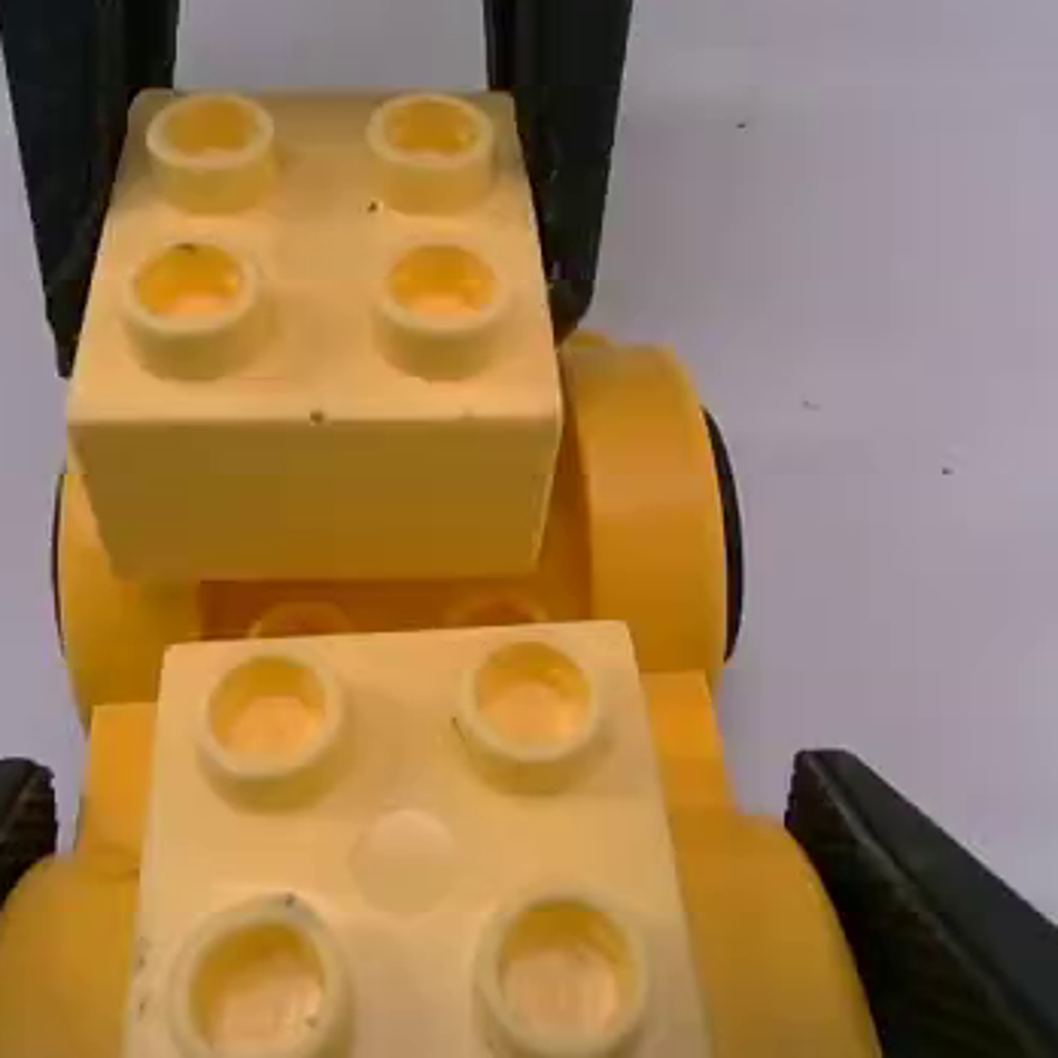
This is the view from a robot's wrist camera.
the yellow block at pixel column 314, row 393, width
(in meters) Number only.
0.032

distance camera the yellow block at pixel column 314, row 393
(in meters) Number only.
0.080

